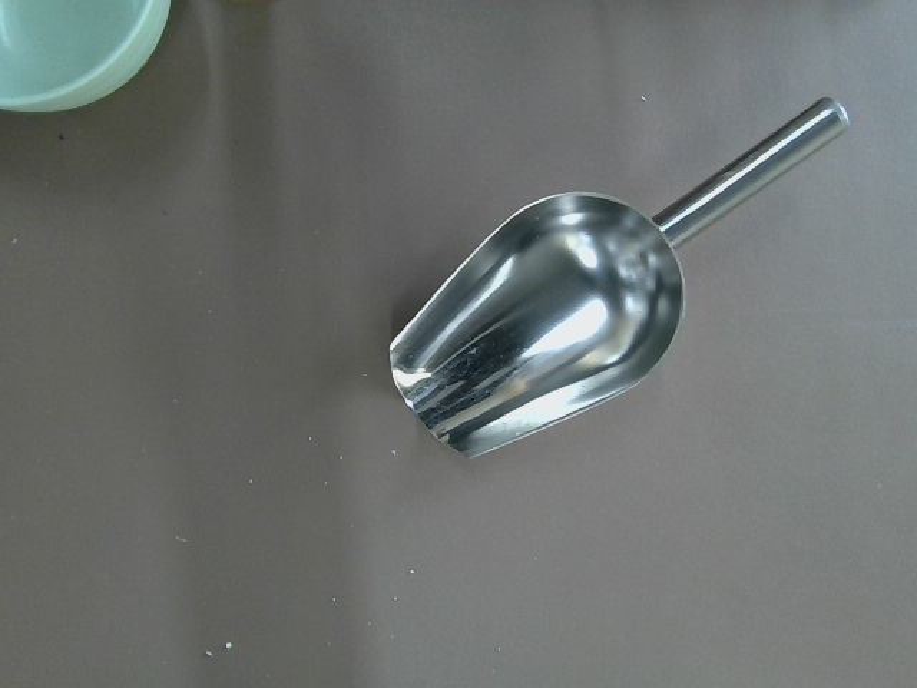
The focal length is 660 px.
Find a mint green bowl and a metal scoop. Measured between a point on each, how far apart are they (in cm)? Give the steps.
Mint green bowl: pixel (68, 50), depth ≈ 33.0 cm
Metal scoop: pixel (559, 314), depth ≈ 31.8 cm
Gap across the image ≈ 27.7 cm
Depth gap = 33.0 - 31.8 = 1.2 cm
Total distance = √(gap across the image² + depth gap²) = √(27.7² + 1.2²) = 27.7 cm
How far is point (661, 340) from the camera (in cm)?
30.8
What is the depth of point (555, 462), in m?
0.344
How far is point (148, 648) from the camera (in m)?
0.343
